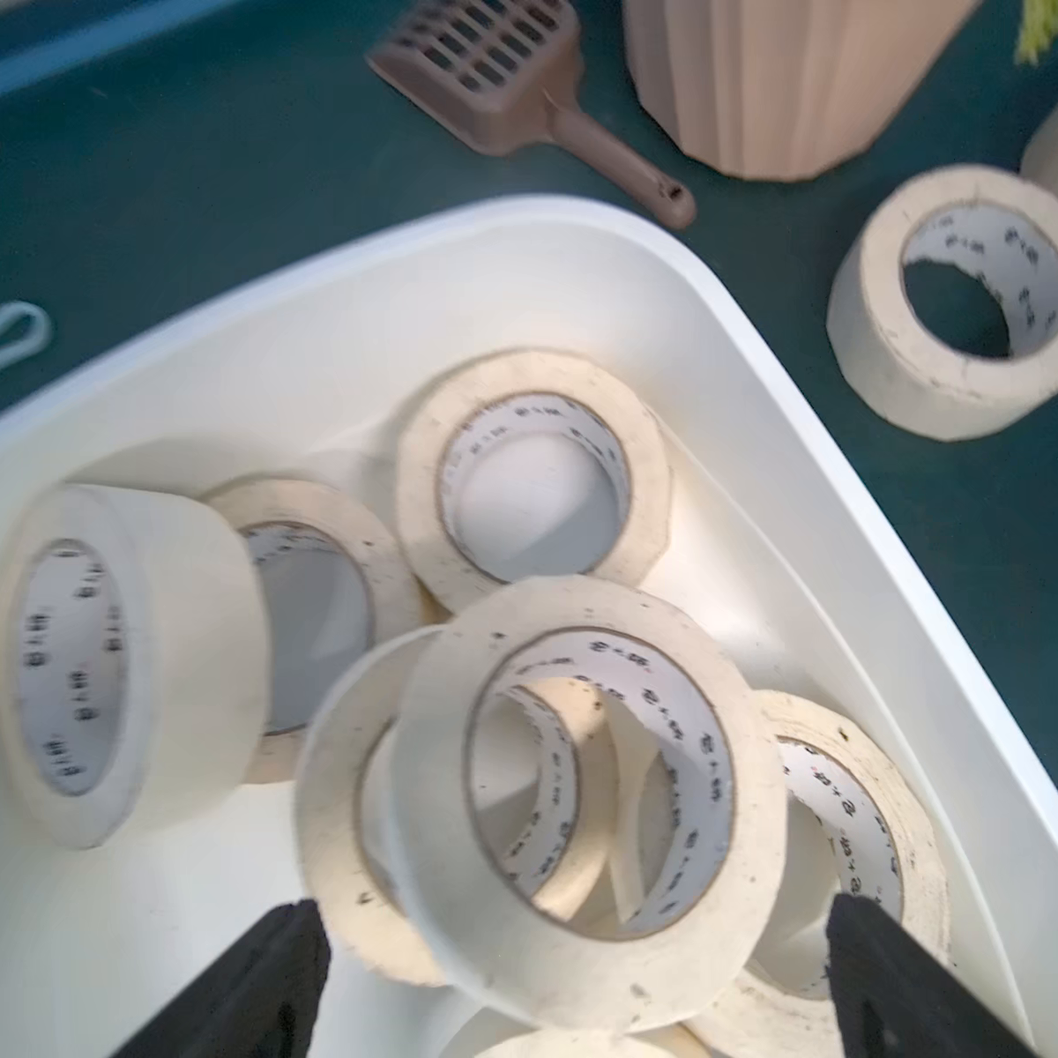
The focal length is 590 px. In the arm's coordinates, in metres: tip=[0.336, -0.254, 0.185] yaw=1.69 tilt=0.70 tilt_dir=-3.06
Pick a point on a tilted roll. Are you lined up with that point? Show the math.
Tilted roll: pixel (587, 805)
Going straight down, the gripper lands at: (570, 779)
Offset right in the image ≈ 0.007 m
Offset up in the image ≈ -0.009 m
Image right, in the arm's axes = (cos(yaw), sin(yaw)) = (cos(1.69), sin(1.69)) = (-0.119, 0.993)
Image up, in the arm's axes = (-sin(yaw), cos(yaw)) = (-0.993, -0.119)
Move = offset right * image right + offset up * image up = 0.007 * (-0.119, 0.993) + (-0.009) * (-0.993, -0.119) = (0.008, 0.008) m
Target = tip + move = (0.336, -0.254) + (0.008, 0.008) = (0.344, -0.246) m
Length of the move = sqrt(0.008^2 + 0.008^2) = 0.011 m
Lined up (within 0.02 m)? 0.011 < 0.02, so yes
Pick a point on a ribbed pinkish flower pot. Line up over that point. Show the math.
Ribbed pinkish flower pot: pixel (769, 82)
Going straight down, the gripper lands at: (570, 779)
Offset right in the image ≈ 0.088 m
Offset up in the image ≈ 0.269 m
Image right, in the arm's axes = (cos(yaw), sin(yaw)) = (cos(1.69), sin(1.69)) = (-0.119, 0.993)
Image up, in the arm's axes = (-sin(yaw), cos(yaw)) = (-0.993, -0.119)
Move = offset right * image right + offset up * image up = 0.088 * (-0.119, 0.993) + 0.269 * (-0.993, -0.119) = (-0.278, 0.055) m
Target = tip + move = (0.336, -0.254) + (-0.278, 0.055) = (0.058, -0.199) m
Length of the move = sqrt((-0.278)^2 + 0.055^2) = 0.283 m
Already lined up (within 0.02 m)? 0.283 >= 0.02, so no
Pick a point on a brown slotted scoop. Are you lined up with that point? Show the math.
Brown slotted scoop: pixel (510, 74)
Going straight down, the gripper lands at: (570, 779)
Offset right in the image ≈ -0.029 m
Offset up in the image ≈ 0.315 m
Image right, in the arm's axes = (cos(yaw), sin(yaw)) = (cos(1.69), sin(1.69)) = (-0.119, 0.993)
Image up, in the arm's axes = (-sin(yaw), cos(yaw)) = (-0.993, -0.119)
Move = offset right * image right + offset up * image up = -0.029 * (-0.119, 0.993) + 0.315 * (-0.993, -0.119) = (-0.309, -0.066) m
Target = tip + move = (0.336, -0.254) + (-0.309, -0.066) = (0.027, -0.320) m
Length of the move = sqrt((-0.309)^2 + (-0.066)^2) = 0.316 m
Lined up (within 0.02 m)? 0.316 >= 0.02, so no
